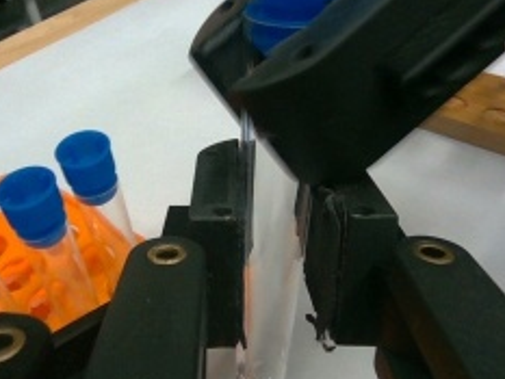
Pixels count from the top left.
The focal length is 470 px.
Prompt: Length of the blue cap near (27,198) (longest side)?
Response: 2.3 centimeters

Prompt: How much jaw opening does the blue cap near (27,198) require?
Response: 1.4 centimeters

